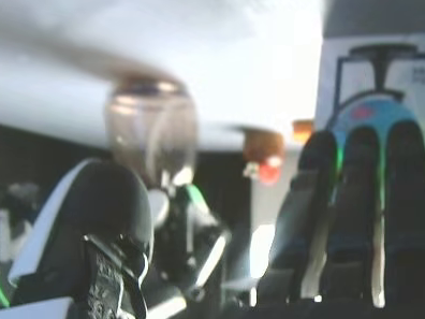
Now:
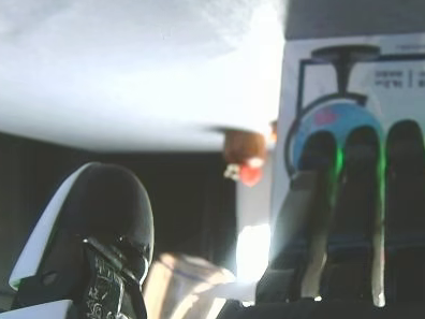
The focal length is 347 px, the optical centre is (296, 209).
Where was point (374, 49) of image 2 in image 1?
[410, 48]
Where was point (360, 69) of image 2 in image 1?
[397, 66]
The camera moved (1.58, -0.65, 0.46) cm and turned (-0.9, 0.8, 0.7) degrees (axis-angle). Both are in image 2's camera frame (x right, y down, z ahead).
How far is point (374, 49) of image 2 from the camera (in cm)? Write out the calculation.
Match in image 1: (410, 48)
Lens distortion: small
Without the rotation = (410, 48) rotated by (0.9, -0.8, -0.7) degrees = (403, 41)
Disparity in x = 403 − 374 = 29 px
Pixels from centre = 403 − 296 = 107 px
Depth = (focal length × move right − pixels from centre × move ahead) ÷ disparity = (347 × 1.58 − 107 × 0.46) ÷ 29 = (548.26 − 49.22) ÷ 29 = 499.04 ÷ 29 = 17.2 cm
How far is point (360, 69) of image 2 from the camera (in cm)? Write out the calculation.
Match in image 1: (397, 66)
Lens distortion: small
Without the rotation = (397, 66) rotated by (0.9, -0.8, -0.7) degrees = (391, 59)
Disparity in x = 391 − 360 = 31 px
Pixels from centre = 391 − 296 = 95 px
Depth = (focal length × move right − pixels from centre × move ahead) ÷ disparity = (347 × 1.58 − 95 × 0.46) ÷ 31 = (548.26 − 43.7) ÷ 31 = 504.56 ÷ 31 = 16.3 cm
